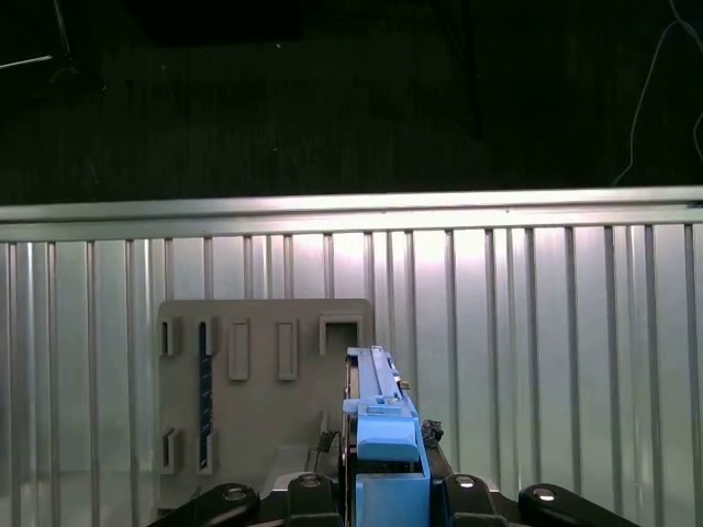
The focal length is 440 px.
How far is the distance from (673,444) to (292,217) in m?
0.437

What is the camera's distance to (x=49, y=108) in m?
1.246

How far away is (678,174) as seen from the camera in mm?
1243

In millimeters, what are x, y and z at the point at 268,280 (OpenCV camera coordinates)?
(-81, 12, 427)

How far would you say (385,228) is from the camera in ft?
1.405

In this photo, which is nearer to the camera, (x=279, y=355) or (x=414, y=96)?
(x=279, y=355)

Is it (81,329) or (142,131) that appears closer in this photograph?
(81,329)

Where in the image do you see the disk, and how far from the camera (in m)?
[379,434], 0.130 m

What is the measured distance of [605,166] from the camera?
1.240 metres

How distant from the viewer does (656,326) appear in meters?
0.425

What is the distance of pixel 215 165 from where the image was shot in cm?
124.3

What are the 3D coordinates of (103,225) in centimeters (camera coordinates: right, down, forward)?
(-24.6, -4.3, 42.8)

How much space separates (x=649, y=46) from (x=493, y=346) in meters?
1.319

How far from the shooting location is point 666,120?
1.246m

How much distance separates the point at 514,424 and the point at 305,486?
37.5 centimetres

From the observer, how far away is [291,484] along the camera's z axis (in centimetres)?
10.8

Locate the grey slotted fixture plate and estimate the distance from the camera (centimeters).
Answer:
(264,372), 41.6 centimeters

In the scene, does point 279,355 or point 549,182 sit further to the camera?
point 549,182

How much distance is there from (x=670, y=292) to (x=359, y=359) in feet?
1.209
